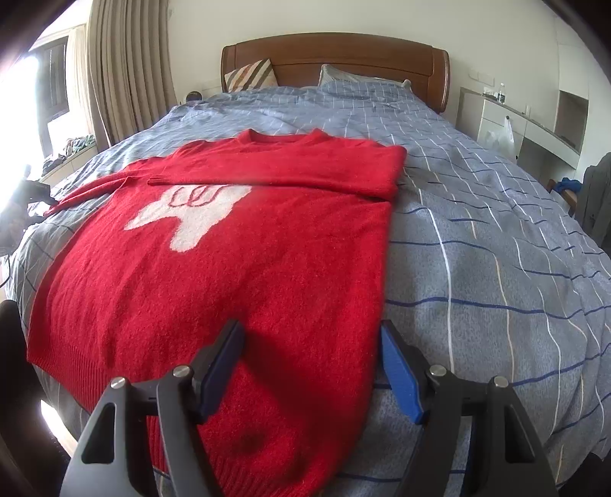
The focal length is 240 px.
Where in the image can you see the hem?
(244, 478)

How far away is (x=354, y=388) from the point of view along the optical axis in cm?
9.4

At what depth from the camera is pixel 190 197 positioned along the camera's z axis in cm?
21.1

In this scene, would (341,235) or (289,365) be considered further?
(341,235)

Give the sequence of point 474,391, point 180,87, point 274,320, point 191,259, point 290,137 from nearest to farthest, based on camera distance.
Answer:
point 474,391 < point 274,320 < point 191,259 < point 290,137 < point 180,87

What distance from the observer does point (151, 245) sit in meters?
0.15

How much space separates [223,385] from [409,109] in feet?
3.99

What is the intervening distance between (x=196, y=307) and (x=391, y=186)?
19.0cm

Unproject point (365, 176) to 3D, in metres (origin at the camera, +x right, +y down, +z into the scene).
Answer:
(0.058, -0.087, 0.224)

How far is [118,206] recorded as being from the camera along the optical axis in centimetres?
21.6

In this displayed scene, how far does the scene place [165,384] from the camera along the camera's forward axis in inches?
2.40

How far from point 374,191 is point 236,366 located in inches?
6.95

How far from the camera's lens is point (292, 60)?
1.30m

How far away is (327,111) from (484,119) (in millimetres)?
1212

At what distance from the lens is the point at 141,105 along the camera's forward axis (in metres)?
1.39

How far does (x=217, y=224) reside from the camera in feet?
0.55

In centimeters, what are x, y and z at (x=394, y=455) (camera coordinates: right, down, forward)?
(4.1, 9.0, 7.7)

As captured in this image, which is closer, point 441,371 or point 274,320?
point 441,371
